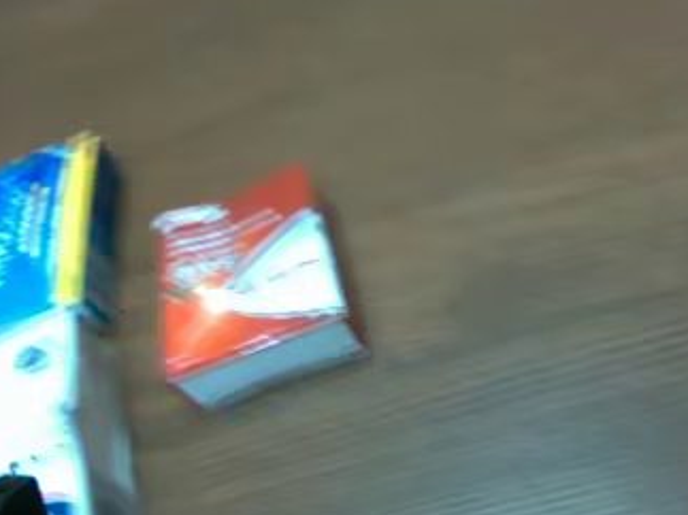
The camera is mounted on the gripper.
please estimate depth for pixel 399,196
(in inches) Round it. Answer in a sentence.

The z-distance from the camera to pixel 399,196 is 12 inches.

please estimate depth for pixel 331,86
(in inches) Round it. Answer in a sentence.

The z-distance from the camera to pixel 331,86 is 15 inches.

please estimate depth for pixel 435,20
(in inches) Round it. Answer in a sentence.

The z-distance from the camera to pixel 435,20 is 16 inches.

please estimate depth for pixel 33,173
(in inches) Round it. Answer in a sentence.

The z-distance from the camera to pixel 33,173 is 14 inches.

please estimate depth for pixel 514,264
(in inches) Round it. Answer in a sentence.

The z-distance from the camera to pixel 514,264 is 11 inches.

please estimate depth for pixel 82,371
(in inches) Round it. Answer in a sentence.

The z-distance from the camera to pixel 82,371 is 11 inches.

